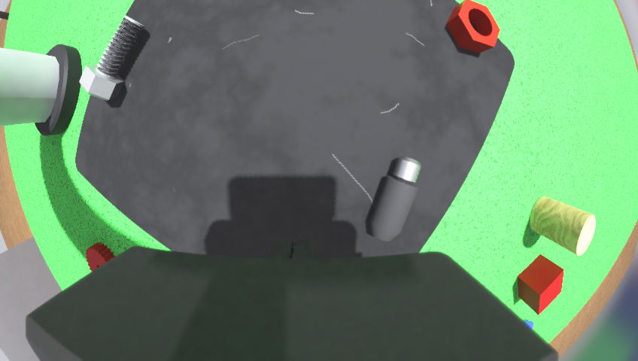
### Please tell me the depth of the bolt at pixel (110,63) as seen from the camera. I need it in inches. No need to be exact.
4

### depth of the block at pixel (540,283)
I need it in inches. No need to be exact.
5

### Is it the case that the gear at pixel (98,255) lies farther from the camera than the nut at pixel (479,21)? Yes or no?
Yes

